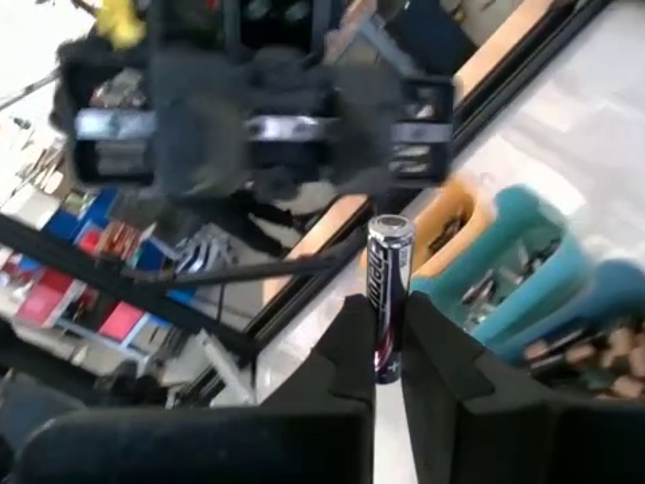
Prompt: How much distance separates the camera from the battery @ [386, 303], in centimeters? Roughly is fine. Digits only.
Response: 10

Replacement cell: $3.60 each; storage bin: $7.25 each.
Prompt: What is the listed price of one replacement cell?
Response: $3.60

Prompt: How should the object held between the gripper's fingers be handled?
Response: It should be gripped gently around its sides, without crushing or puncturing it.

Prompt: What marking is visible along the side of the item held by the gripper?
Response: Printed lettering running lengthwise

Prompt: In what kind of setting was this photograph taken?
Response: It was taken in a cluttered workshop or laboratory, above a pale work surface.

